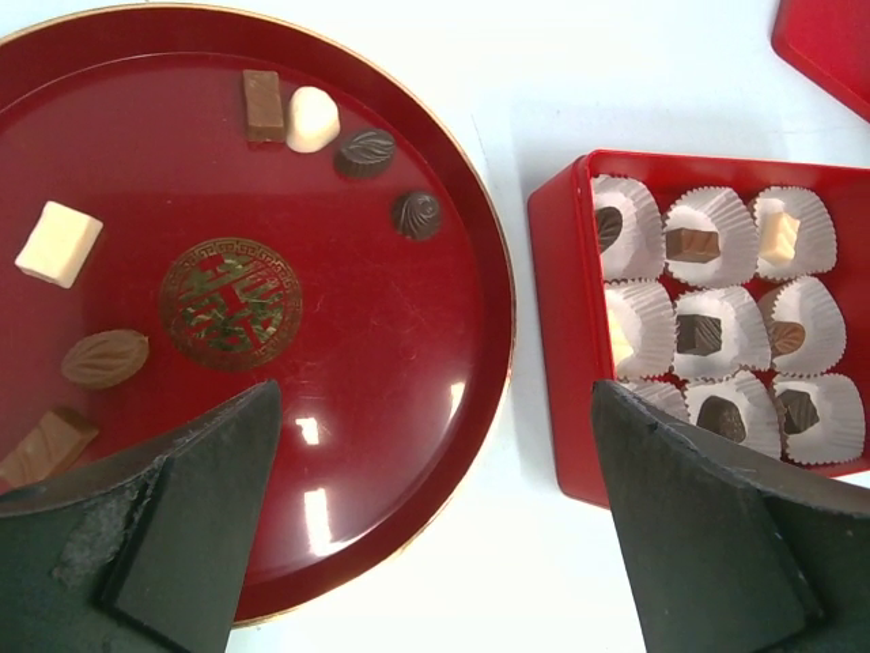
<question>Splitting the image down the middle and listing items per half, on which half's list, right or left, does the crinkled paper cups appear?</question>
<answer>Right.</answer>
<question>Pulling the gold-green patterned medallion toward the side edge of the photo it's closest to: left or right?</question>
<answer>Left.</answer>
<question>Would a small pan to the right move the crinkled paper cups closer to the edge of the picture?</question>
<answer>No.</answer>
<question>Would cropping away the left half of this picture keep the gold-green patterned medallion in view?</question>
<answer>No.</answer>
